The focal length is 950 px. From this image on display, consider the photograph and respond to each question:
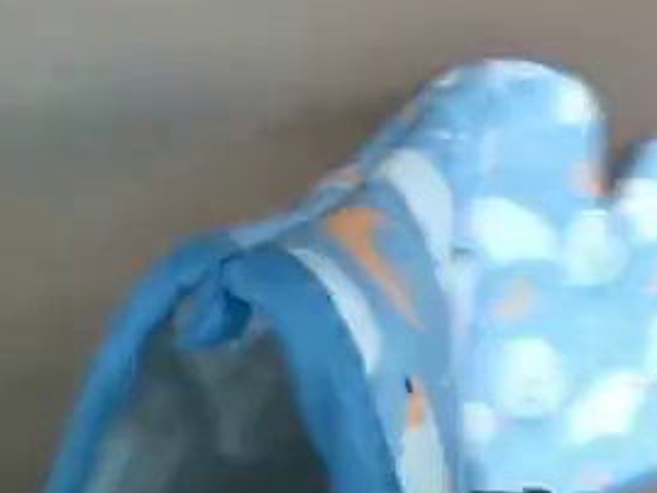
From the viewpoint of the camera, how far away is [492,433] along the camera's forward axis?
515 mm

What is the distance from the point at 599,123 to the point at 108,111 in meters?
0.250

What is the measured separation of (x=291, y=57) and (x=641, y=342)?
9.92 inches

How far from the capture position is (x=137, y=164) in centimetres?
46.2

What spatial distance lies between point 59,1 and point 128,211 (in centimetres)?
9.7

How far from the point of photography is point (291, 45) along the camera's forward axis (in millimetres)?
463

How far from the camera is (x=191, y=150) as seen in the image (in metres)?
0.465

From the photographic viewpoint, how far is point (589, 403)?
0.525 metres

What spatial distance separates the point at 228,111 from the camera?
18.27 inches

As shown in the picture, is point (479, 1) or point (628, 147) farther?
point (628, 147)

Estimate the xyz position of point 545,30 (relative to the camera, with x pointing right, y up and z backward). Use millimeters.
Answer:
(114, 114, -486)

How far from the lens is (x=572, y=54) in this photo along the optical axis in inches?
19.38

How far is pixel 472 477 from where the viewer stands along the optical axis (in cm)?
51.8

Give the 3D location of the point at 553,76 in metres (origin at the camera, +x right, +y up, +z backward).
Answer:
(0.115, 0.087, -0.473)

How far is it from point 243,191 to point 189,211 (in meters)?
0.027

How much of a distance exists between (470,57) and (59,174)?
0.203m

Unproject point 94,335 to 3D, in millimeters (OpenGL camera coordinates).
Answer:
(-108, -42, -475)

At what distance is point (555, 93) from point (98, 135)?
0.221 metres

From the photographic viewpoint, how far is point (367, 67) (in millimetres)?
472
